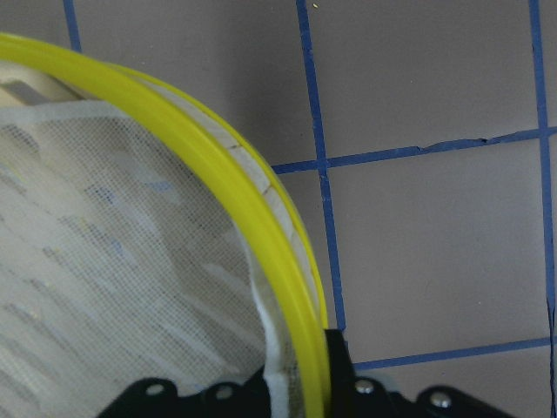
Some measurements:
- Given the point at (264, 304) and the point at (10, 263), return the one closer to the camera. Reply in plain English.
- Looks like the point at (264, 304).
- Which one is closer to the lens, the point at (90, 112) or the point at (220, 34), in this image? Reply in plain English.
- The point at (90, 112) is closest.
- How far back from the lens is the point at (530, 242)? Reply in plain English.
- 44.4 cm or so.
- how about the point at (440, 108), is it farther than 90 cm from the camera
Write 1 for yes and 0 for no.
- 0
